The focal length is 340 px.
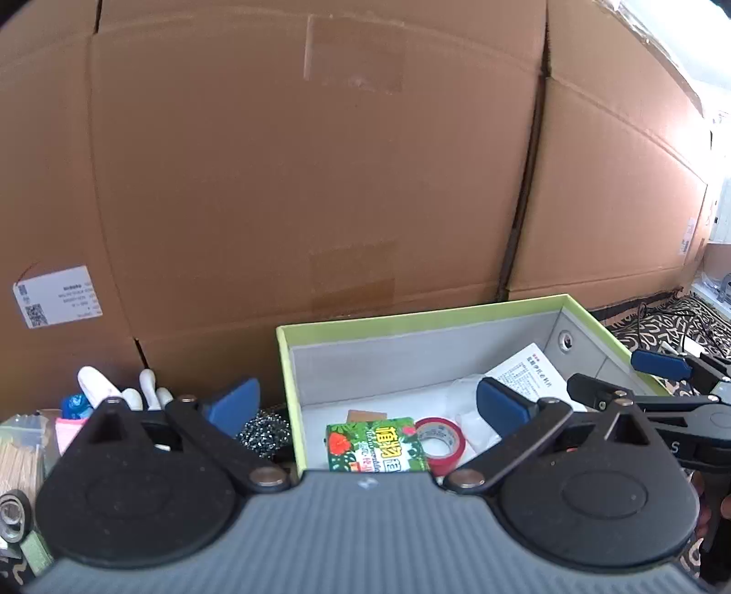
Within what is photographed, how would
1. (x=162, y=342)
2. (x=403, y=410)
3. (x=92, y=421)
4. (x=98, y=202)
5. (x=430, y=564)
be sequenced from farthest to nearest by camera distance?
1. (x=403, y=410)
2. (x=162, y=342)
3. (x=98, y=202)
4. (x=92, y=421)
5. (x=430, y=564)

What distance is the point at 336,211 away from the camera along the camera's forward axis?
0.753 ft

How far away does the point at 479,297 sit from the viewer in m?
0.333

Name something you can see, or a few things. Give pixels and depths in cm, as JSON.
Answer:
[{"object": "steel scourer", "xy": [265, 432], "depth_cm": 22.5}, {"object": "green leaf-print packet", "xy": [375, 441], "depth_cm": 21.2}, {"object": "red tape roll", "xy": [441, 441], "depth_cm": 25.0}, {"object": "white medicine carton", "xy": [526, 373], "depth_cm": 26.1}]

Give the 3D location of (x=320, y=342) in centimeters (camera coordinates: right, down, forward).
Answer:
(-3.6, 3.3, 25.5)

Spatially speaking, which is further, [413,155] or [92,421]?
[413,155]

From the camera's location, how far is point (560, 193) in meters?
0.294

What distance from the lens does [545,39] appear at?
0.209 m

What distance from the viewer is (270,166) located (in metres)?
0.196

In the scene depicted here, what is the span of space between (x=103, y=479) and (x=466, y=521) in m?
0.071

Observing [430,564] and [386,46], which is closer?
[430,564]

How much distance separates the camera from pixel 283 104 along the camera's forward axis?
7.01 inches

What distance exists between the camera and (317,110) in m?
0.188

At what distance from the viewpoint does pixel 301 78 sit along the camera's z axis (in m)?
0.173

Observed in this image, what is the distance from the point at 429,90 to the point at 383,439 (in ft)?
0.798

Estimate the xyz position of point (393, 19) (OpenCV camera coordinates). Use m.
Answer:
(0.017, -0.184, 0.169)

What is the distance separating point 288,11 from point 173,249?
0.553 feet

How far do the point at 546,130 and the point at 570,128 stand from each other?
0.039 metres
